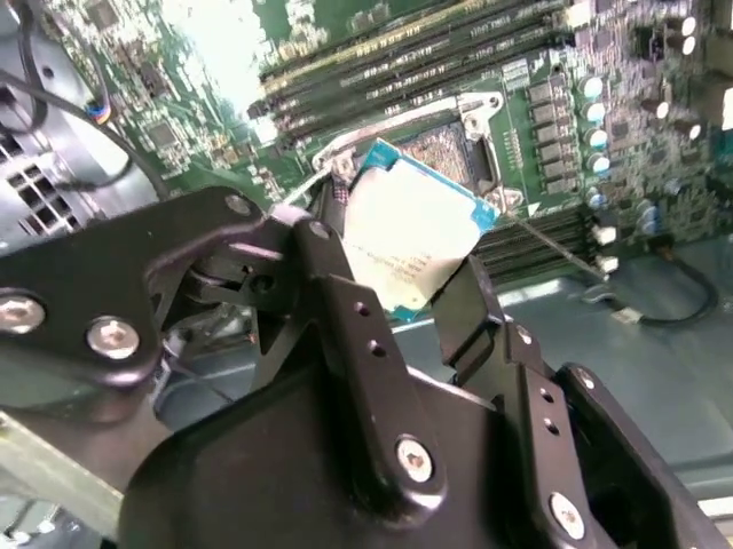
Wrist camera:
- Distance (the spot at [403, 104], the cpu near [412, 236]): 4.2 inches
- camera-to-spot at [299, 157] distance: 9.8 inches
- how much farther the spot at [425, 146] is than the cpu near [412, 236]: 3.5 inches
